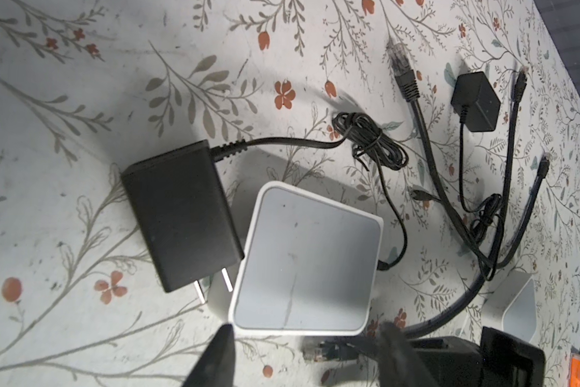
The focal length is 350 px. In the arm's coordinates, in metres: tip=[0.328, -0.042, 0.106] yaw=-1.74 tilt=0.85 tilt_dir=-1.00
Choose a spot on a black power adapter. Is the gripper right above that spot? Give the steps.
Black power adapter: at (180, 217)
Spot straight below the gripper: (199, 286)
Offset right in the picture ≈ -0.009 m
Offset up in the picture ≈ 0.027 m
Picture right, in the arm's axes = (cos(yaw), sin(yaw)) = (cos(-1.74), sin(-1.74)) = (-0.168, -0.986)
Picture up, in the arm's axes = (-sin(yaw), cos(yaw)) = (0.986, -0.168)
Move = offset right × picture right + offset up × picture up = -0.009 × (-0.168, -0.986) + 0.027 × (0.986, -0.168) = (0.028, 0.004) m
New position = tip + move = (0.328, -0.042) + (0.028, 0.004) = (0.356, -0.038) m
Length of the move = √(0.028² + 0.004²) = 0.028 m
Lined up (within 0.02 m)? 0.028 ≥ 0.02, so no
